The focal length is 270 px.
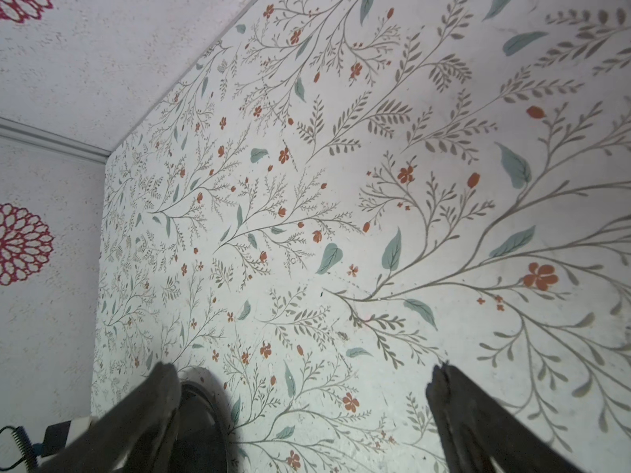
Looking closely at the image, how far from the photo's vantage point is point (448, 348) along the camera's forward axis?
0.19 m

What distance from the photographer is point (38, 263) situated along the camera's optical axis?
0.60 m

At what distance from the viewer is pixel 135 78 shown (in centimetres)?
51.1

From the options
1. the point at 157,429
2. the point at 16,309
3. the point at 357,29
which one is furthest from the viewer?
the point at 16,309

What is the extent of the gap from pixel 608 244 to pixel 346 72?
231mm

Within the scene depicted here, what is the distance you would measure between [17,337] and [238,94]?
680 millimetres

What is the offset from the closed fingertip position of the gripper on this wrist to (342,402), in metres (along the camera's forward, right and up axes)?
(0.134, 0.026, -0.084)

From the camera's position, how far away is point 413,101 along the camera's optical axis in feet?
0.71

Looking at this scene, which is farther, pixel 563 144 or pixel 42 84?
pixel 42 84

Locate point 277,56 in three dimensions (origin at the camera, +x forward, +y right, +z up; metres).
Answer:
(0.320, -0.047, 0.208)

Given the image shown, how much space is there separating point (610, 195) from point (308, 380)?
0.25 metres

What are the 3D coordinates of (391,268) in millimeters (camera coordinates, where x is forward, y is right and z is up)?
(215, 61, -24)

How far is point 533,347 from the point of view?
16.1 centimetres

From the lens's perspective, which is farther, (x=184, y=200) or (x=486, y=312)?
(x=184, y=200)

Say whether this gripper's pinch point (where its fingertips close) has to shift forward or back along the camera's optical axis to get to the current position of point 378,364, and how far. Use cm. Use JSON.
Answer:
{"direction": "forward", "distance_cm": 12.0}

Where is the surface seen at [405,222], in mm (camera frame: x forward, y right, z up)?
(212, 71, 10)

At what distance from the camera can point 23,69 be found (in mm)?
465

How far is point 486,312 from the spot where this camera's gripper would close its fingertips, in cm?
14.0

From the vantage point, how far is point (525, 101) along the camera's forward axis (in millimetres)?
174

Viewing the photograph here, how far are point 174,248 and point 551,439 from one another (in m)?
0.46

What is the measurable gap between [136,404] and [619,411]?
0.22m

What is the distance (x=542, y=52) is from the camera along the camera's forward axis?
0.17m

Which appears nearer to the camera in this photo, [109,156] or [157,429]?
[157,429]

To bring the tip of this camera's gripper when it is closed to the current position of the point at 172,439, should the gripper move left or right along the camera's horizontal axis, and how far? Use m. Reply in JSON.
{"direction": "left", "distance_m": 0.046}

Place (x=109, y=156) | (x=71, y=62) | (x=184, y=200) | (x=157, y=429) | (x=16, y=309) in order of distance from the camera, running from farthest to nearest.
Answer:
(x=109, y=156)
(x=16, y=309)
(x=71, y=62)
(x=184, y=200)
(x=157, y=429)

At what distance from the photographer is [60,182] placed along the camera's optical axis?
0.65 metres

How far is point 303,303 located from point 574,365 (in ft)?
0.63
